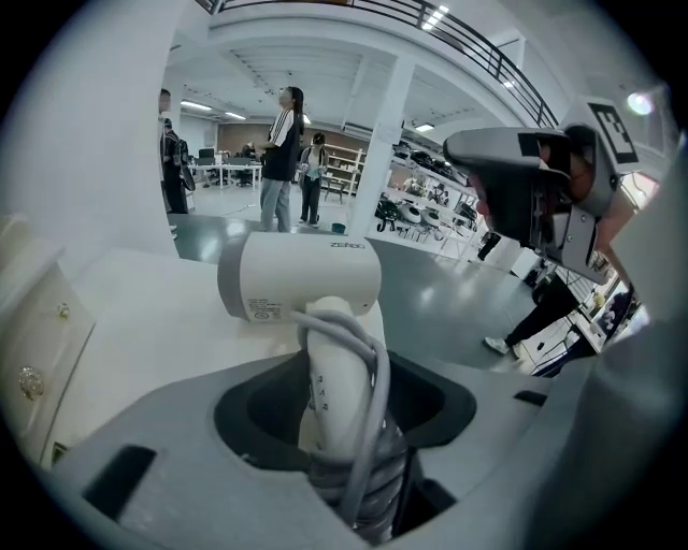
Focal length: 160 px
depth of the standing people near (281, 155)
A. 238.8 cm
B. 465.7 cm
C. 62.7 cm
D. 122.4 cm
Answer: D
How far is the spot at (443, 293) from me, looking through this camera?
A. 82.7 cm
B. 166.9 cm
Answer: B
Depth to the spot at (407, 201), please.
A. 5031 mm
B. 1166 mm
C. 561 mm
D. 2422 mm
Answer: D
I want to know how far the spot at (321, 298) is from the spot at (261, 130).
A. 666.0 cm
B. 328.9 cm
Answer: A
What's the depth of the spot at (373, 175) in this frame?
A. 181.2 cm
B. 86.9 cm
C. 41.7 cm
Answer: A
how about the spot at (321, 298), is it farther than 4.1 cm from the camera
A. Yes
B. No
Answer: A
